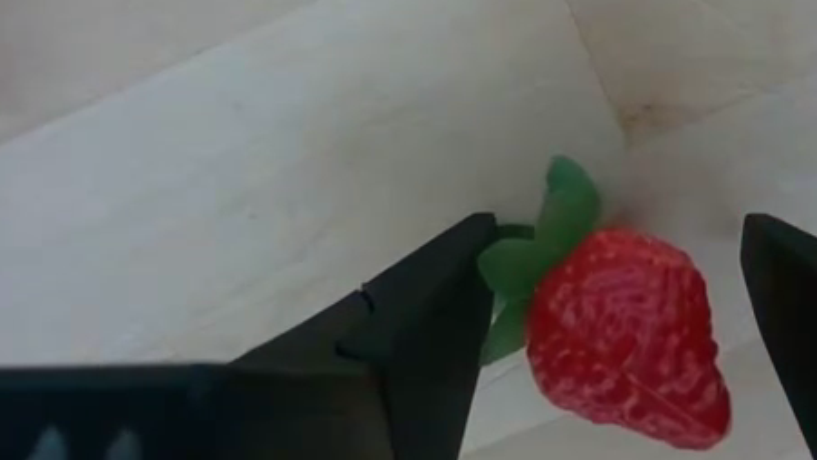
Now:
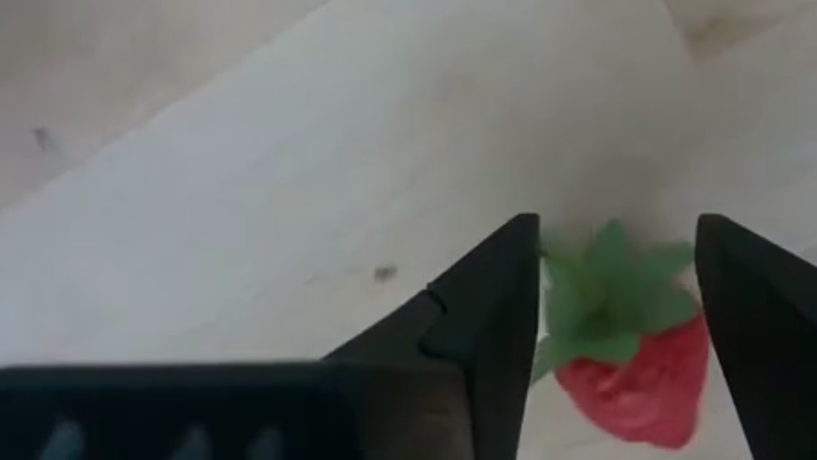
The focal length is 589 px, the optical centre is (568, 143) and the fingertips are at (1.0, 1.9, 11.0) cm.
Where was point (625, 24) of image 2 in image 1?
[555, 99]
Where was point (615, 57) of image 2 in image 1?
[540, 132]
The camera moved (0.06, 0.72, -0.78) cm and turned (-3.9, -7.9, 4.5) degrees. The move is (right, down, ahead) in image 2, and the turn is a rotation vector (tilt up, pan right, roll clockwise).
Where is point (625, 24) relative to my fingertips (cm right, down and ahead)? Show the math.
Same point in image 1: (555, 99)
Lens distortion: small
Without the rotation = (555, 99) rotated by (3.9, 7.9, -4.5) degrees = (632, 56)
Shift in y = 56 - 24 = 32 px
Pixels from centre = 56 - 143 = -87 px
Depth = (focal length * move down - pixels from centre * move ahead) / shift = (589 * 0.72 - (-87) * (-0.78)) / 32 = (424.08 - 67.86) / 32 = 356.22 / 32 = 11.1 cm
Right of the camera = (x - centre x) * depth / focal length = (625 - 568) * 11.1 / 589 = 1.1 cm
Down from the camera = (y - centre y) * depth / focal length = (24 - 143) * 11.1 / 589 = -2.2 cm
From the fingertips = (right, down, depth) - fingertips = (1.1, -2.2, 11.1) - (1.0, 1.9, 11.0) = (0.1, -4.1, 0.1) cm
Would closing now pinch that exact spot? no
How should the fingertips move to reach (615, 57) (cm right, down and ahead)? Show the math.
Same point in image 1: (540, 132)
Lens distortion: small
Without the rotation = (540, 132) rotated by (3.9, 7.9, -4.5) degrees = (619, 91)
Shift in y = 91 - 57 = 34 px
Pixels from centre = 91 - 143 = -52 px
Depth = (focal length * move down - pixels from centre * move ahead) / shift = (589 * 0.72 - (-52) * (-0.78)) / 34 = (424.08 - 40.56) / 34 = 383.52 / 34 = 11.3 cm
Right of the camera = (x - centre x) * depth / focal length = (615 - 568) * 11.3 / 589 = 0.9 cm
Down from the camera = (y - centre y) * depth / focal length = (57 - 143) * 11.3 / 589 = -1.6 cm
From the fingertips = (right, down, depth) - fingertips = (0.9, -1.6, 11.3) - (1.0, 1.9, 11.0) = (-0.1, -3.5, 0.3) cm
Would closing now pinch that exact spot? no
